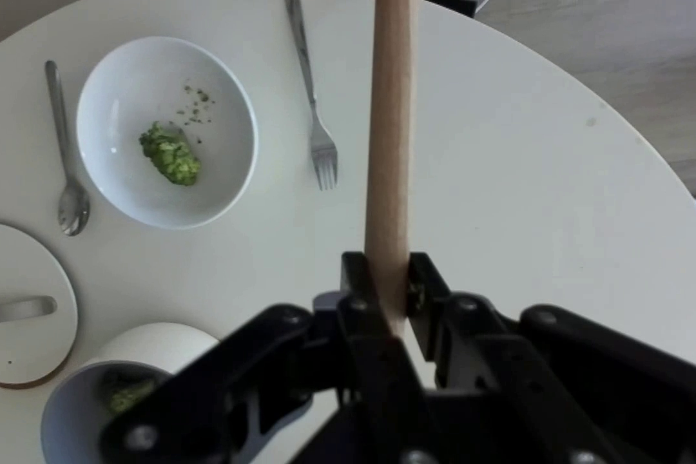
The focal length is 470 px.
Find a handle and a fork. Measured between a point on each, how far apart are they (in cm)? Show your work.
Handle: pixel (387, 165), depth ≈ 15.7 cm
Fork: pixel (324, 150), depth ≈ 47.5 cm
Difference across the image ≈ 6.1 cm
Depth difference = 47.5 - 15.7 = 31.8 cm
Distance = √(difference across the image² + depth difference²) = √(6.1² + 31.8²) = 32.4 cm
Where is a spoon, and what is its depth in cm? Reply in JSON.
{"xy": [72, 211], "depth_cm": 51.6}
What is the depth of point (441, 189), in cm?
47.0
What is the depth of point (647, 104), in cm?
106.4
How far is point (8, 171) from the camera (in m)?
0.535
